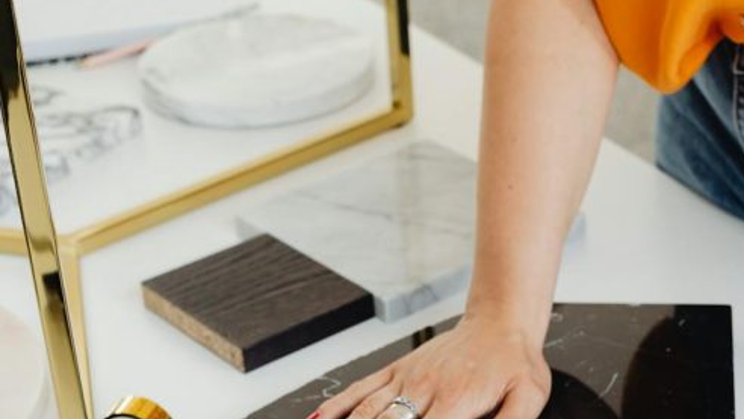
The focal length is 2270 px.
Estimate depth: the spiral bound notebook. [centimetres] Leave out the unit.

185

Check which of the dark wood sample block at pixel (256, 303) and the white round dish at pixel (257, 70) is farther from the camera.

white round dish

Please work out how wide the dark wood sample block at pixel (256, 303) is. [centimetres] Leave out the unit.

9

